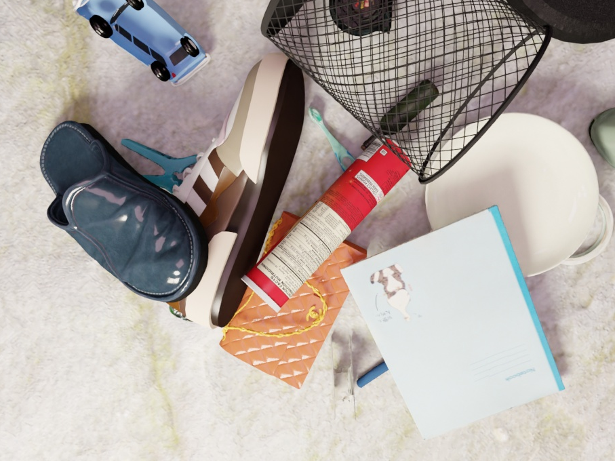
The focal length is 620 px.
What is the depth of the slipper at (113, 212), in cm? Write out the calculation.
Opposite edges: (41, 149), (200, 280)
Physical span across the view ≈ 20.7 cm
Apparent span = sqrt((200 - 41)^2 + (280 - 149)^2) = 206 px
Distance from the camera = focal length * physical span / apparent span = 620 * 20.7 / 206 = 62.3 cm
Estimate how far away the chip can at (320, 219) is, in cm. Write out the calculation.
Opposite edges: (398, 148), (258, 295)
Physical span across the view ≈ 21.5 cm
Apparent span = sqrt((398 - 258)^2 + (295 - 148)^2) = 203 px
Distance from the camera = focal length * physical span / apparent span = 620 * 21.5 / 203 = 65.7 cm
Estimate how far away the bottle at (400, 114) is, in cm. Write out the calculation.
Opposite edges: (364, 148), (434, 84)
Physical span across the view ≈ 10.7 cm
Apparent span = sqrt((434 - 364)^2 + (148 - 84)^2) = 95 px
Distance from the camera = focal length * physical span / apparent span = 620 * 10.7 / 95 = 69.8 cm
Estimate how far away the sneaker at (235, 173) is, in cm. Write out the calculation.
Opposite edges: (279, 53), (180, 318)
Physical span across the view ≈ 29.8 cm
Apparent span = sqrt((279 - 180)^2 + (318 - 53)^2) = 283 px
Distance from the camera = focal length * physical span / apparent span = 620 * 29.8 / 283 = 65.3 cm
